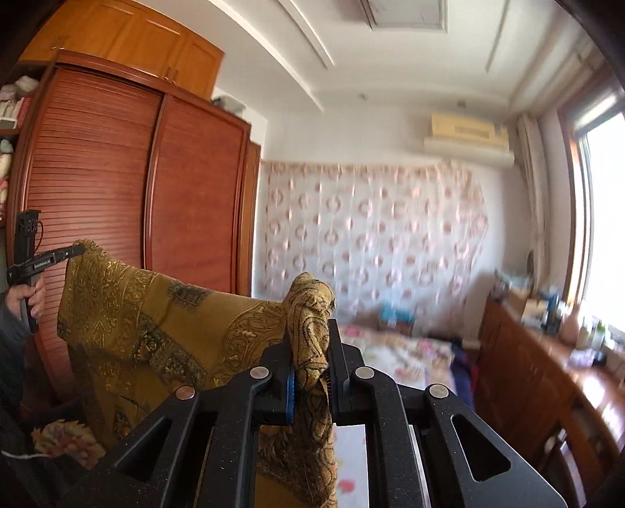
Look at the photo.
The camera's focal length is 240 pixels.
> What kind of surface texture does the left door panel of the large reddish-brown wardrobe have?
The panel has a slatted texture made of horizontal ridges.
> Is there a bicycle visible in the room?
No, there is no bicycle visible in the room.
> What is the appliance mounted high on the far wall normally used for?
It is an air conditioner, which is normally used to cool or heat a room.
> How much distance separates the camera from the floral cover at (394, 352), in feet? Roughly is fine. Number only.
4
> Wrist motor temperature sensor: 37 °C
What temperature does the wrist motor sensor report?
37 °C
